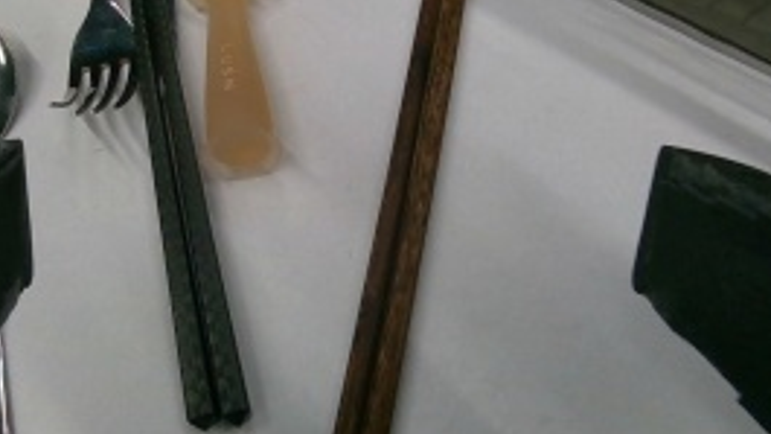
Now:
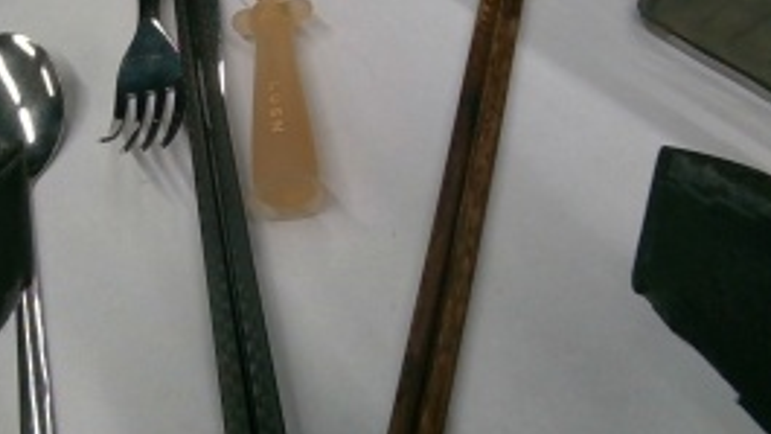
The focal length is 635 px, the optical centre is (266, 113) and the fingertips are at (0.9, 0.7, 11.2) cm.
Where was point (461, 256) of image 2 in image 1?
[415, 201]
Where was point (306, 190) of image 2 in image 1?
[261, 148]
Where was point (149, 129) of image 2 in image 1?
[103, 97]
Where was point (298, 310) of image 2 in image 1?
[255, 266]
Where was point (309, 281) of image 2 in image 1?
[266, 237]
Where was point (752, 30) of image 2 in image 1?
out of view
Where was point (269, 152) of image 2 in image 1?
[222, 112]
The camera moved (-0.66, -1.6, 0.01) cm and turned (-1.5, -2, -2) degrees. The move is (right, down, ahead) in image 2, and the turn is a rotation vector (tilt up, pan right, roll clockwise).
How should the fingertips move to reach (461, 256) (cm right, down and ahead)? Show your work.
Match in image 1: (415, 201)
Lens distortion: small
With the camera's turn undone = (415, 201) rotated by (1.5, 2, 2) degrees = (435, 190)
Shift in y = 190 - 256 = -66 px
Pixels from centre = 190 - 113 = 77 px
Depth = (focal length * move down - pixels from centre * move ahead) / shift = (635 * (-1.6) - 77 * 0.01) / (-66) = (-1016 - 0.77) / (-66) = -1016.77 / (-66) = 15.4 cm
Right of the camera = (x - centre x) * depth / focal length = (461 - 266) * 15.4 / 635 = 4.7 cm
Down from the camera = (y - centre y) * depth / focal length = (256 - 113) * 15.4 / 635 = 3.5 cm
Offset = (right, down, depth) - fingertips = (4.7, 3.5, 15.4) - (0.9, 0.7, 11.2) = (3.8, 2.8, 4.2) cm
Between the fingers? no
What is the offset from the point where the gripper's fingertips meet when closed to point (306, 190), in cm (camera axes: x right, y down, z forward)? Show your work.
Match in image 1: (261, 148)
Lens distortion: small
With the camera's turn undone = (261, 148) rotated by (1.5, 2, 2) degrees = (282, 132)
Shift in y = 132 - 190 = -58 px
Pixels from centre = 132 - 113 = 19 px
Depth = (focal length * move down - pixels from centre * move ahead) / shift = (635 * (-1.6) - 19 * 0.01) / (-58) = (-1016 - 0.19) / (-58) = -1016.19 / (-58) = 17.5 cm
Right of the camera = (x - centre x) * depth / focal length = (306 - 266) * 17.5 / 635 = 1.1 cm
Down from the camera = (y - centre y) * depth / focal length = (190 - 113) * 17.5 / 635 = 2.1 cm
Offset = (right, down, depth) - fingertips = (1.1, 2.1, 17.5) - (0.9, 0.7, 11.2) = (0.2, 1.4, 6.3) cm
Between the fingers? no
